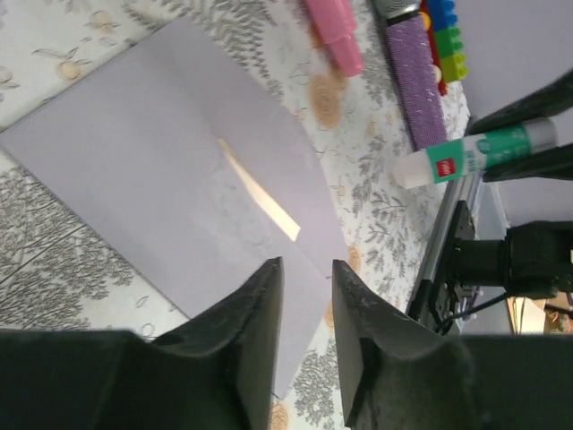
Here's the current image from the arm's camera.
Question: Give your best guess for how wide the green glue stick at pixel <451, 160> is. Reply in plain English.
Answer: I'd estimate 1.8 cm.

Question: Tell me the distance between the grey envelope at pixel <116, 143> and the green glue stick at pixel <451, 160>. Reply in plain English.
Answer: The distance is about 16.5 cm.

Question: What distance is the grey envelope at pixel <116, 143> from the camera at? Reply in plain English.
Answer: Roughly 18.8 cm.

